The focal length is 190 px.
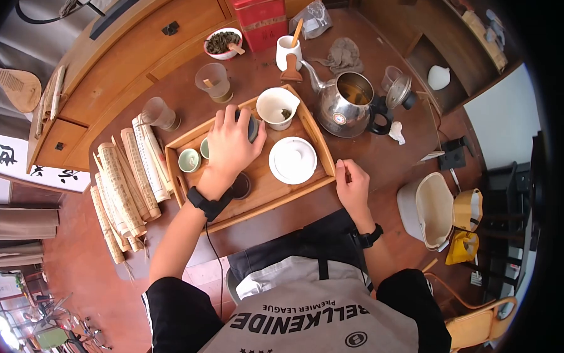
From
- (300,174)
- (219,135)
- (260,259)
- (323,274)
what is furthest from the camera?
(260,259)

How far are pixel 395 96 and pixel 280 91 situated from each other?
0.227 m

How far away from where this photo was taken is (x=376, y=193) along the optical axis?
0.966 m

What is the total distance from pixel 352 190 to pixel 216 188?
0.881ft

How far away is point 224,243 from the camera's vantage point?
0.449 metres

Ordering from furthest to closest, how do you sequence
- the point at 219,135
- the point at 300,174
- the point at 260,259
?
the point at 260,259
the point at 300,174
the point at 219,135

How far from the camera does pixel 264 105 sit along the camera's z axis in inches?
15.24

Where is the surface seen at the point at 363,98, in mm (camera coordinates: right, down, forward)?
(206, -189, 417)

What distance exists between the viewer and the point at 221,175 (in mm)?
323

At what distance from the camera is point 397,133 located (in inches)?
16.76

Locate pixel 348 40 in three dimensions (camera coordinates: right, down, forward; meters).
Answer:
(0.226, -0.418, 0.465)

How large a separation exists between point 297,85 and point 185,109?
32.3 centimetres

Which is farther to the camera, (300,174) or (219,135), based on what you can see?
(300,174)

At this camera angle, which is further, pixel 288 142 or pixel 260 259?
pixel 260 259

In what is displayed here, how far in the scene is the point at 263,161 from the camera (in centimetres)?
44.7

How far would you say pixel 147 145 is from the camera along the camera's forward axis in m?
0.435

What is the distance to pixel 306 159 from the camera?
1.229 ft

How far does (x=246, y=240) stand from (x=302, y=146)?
0.839 feet

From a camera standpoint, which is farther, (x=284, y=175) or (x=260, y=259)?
(x=260, y=259)

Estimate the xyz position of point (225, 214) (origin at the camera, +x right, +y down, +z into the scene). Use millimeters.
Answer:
(-131, 91, 435)

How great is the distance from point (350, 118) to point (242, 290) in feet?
1.771

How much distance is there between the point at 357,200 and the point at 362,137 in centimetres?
16.5

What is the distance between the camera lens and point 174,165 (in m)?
0.427
